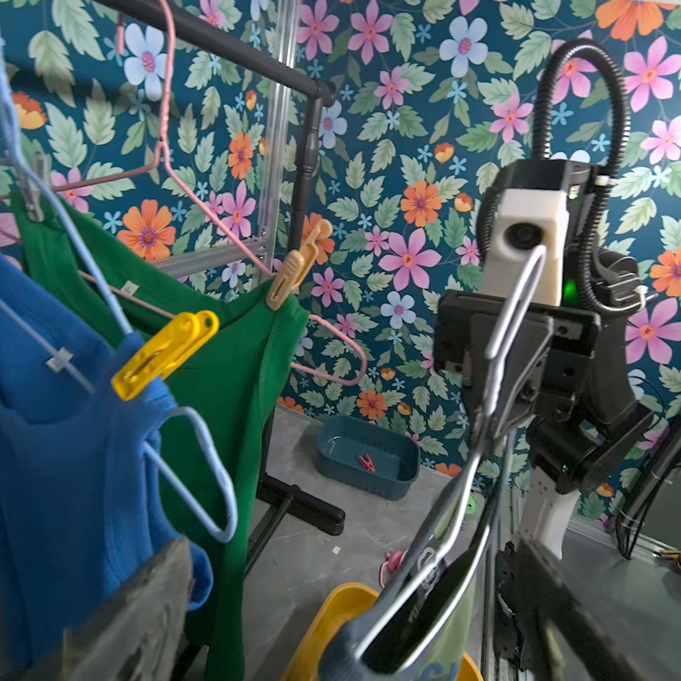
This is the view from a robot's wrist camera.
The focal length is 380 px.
Which way does the teal bin located at [349, 438] have to go in the picture to reach the tan clothespin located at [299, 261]? Up or down? Up.
depth check: moving the teal bin located at [349, 438] to the tan clothespin, does it go closer to the camera or farther from it? Closer.
